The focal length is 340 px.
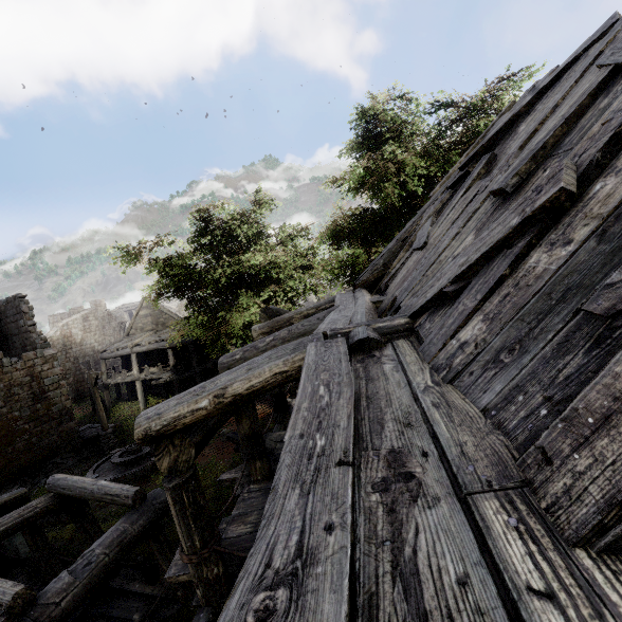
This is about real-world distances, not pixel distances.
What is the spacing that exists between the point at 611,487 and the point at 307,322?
510 centimetres

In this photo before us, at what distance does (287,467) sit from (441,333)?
1647 mm

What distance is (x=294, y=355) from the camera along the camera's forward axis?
3667mm

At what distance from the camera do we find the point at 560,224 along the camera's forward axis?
2.12 m

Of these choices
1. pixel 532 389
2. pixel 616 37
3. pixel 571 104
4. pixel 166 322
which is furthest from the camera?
pixel 166 322

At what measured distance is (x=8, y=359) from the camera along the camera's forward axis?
18.5 metres

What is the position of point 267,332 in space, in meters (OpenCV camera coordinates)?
(-1.07, 0.52, 8.31)

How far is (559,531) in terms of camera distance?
40.2 inches

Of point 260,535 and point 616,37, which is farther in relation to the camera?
point 616,37

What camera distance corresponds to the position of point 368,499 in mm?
1321

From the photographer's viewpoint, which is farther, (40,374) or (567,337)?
(40,374)

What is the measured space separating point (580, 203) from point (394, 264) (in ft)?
14.4

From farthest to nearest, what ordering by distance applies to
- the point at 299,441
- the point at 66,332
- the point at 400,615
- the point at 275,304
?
the point at 66,332 → the point at 275,304 → the point at 299,441 → the point at 400,615

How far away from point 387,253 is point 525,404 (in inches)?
256

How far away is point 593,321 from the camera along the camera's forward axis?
1.44 m

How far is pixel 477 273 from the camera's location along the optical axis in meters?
2.79

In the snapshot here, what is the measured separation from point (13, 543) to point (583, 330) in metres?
16.7

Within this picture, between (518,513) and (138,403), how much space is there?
33873mm

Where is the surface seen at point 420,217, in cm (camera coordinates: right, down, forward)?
(244, -209, 748)

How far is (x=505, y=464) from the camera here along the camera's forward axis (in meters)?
1.33

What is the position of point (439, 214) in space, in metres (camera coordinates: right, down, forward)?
(2.31, -1.74, 6.03)

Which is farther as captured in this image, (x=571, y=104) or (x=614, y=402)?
(x=571, y=104)

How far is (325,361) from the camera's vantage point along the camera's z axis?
2824mm
